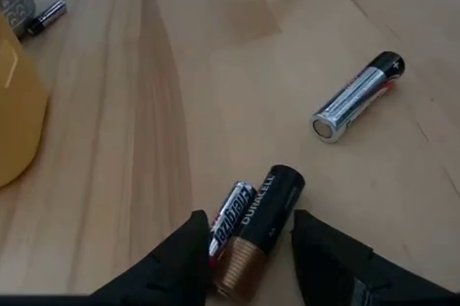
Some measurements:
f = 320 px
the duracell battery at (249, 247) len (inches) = 1.9
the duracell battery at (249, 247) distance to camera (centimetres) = 10.2
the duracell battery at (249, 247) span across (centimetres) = 1.3
